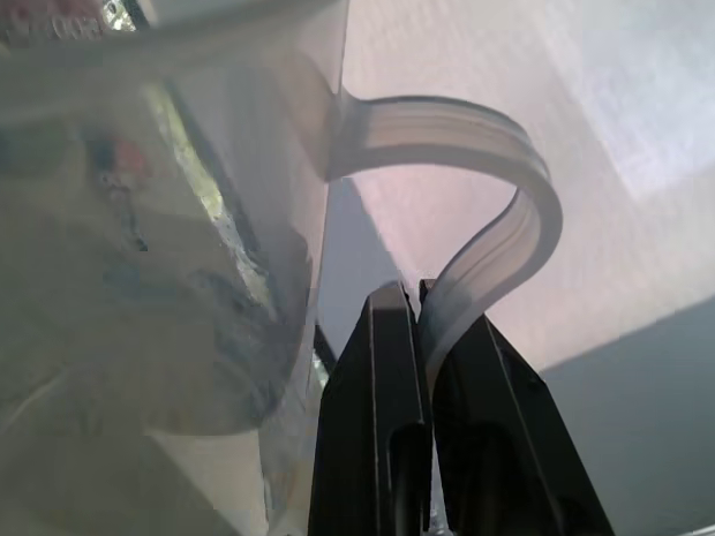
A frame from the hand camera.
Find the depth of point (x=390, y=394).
About 64 millimeters.

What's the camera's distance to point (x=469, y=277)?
It's roughly 75 millimeters from the lens.

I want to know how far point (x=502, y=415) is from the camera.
The camera is 63 millimeters from point (x=502, y=415).

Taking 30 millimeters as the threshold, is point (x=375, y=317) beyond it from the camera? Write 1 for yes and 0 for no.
1

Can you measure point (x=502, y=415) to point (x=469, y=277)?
I get 22 millimeters.

